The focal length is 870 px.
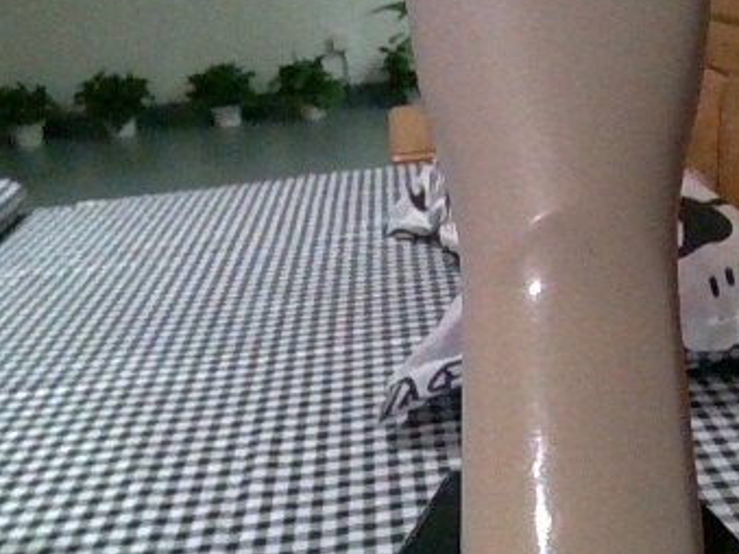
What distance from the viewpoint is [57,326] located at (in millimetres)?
1123

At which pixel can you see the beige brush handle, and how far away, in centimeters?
(567, 214), 8.6 centimeters

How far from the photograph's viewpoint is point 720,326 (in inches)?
28.89

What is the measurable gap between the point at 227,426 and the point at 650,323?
2.576ft

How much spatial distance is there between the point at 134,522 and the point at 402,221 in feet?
2.126

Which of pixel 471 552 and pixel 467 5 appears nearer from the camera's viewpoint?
pixel 471 552

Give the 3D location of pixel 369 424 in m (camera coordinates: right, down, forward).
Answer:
(0.002, 0.136, 0.805)

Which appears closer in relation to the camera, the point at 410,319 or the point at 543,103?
the point at 543,103

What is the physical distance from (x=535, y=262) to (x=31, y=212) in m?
1.639

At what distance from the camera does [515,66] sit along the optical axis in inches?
3.63

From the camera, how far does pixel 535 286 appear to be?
84mm

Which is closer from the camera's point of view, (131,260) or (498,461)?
(498,461)

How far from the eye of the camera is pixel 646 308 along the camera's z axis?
0.268 ft

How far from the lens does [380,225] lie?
1.311 m

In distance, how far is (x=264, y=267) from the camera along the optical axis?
1217mm

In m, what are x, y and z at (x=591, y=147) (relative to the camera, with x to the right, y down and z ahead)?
(0.023, -0.013, 0.088)

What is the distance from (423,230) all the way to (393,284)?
143mm

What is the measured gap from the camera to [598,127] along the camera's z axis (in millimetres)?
88
